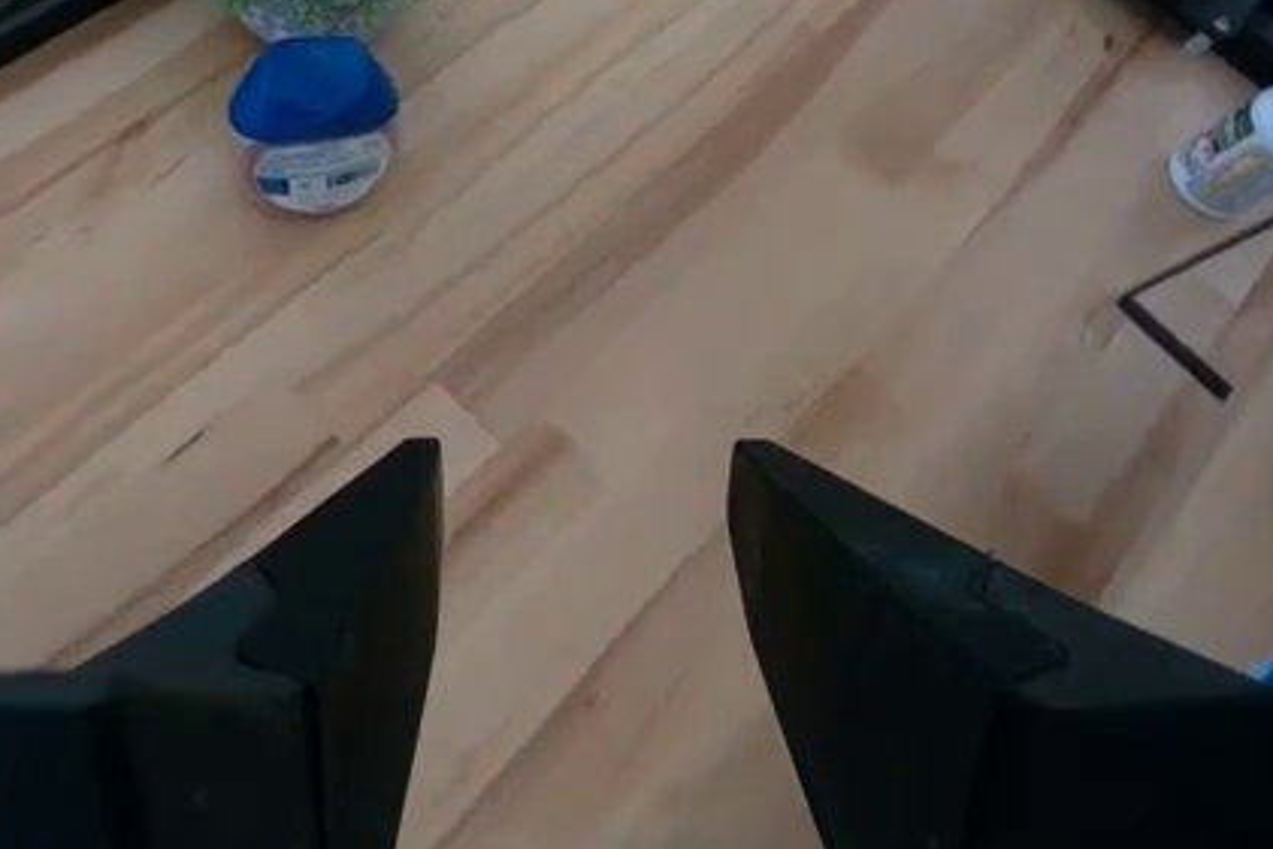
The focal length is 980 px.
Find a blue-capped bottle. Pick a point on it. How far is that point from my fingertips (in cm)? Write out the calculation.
Where the fingertips would meet: pixel (596, 491), depth: about 11.0 cm
Blue-capped bottle: pixel (312, 101), depth: about 39.1 cm
Forward = object depth - fingertip depth = 39.1 - 11.0 = 28.1 cm
Right of the fingertips: about -8.7 cm
Down from the fingertips: about -10.7 cm
Straight-line distance = sqrt(forward^2 + right^2 + down^2) = sqrt(28.1^2 + (-8.7)^2 + (-10.7)^2) = 31.3 cm
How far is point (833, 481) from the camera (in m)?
0.092
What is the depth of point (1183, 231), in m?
0.570
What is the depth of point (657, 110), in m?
0.530
